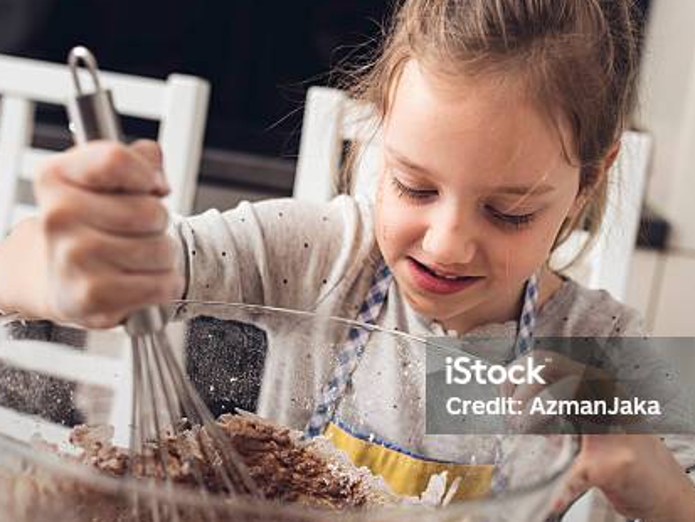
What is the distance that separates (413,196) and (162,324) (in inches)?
10.6

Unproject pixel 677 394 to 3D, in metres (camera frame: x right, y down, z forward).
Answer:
(0.24, 0.10, 0.74)

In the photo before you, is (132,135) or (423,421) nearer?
(423,421)

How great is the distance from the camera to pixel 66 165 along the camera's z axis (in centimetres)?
39

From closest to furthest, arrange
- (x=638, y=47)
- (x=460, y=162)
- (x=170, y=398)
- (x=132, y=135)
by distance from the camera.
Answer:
1. (x=170, y=398)
2. (x=460, y=162)
3. (x=638, y=47)
4. (x=132, y=135)

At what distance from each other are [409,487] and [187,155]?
1.46ft

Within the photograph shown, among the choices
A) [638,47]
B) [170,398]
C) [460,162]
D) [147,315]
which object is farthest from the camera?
[638,47]

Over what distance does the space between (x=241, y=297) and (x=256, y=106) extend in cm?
116

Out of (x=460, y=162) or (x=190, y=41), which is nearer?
(x=460, y=162)

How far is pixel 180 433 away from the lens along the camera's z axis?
53 centimetres

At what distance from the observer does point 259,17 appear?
1888 mm

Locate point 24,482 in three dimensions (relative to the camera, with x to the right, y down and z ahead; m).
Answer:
(-0.11, 0.08, 0.35)

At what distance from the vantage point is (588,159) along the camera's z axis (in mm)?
693

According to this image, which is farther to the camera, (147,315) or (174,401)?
(174,401)

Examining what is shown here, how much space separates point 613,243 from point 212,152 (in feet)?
2.39

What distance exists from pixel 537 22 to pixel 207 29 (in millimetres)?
1317

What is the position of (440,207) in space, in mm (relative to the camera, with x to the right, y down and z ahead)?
(55, -32, 613)

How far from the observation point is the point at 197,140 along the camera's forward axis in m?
0.92

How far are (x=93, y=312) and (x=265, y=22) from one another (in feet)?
5.09

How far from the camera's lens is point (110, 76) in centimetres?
93

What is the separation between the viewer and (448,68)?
637mm

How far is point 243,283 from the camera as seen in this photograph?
0.78 meters

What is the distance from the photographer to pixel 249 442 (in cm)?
54
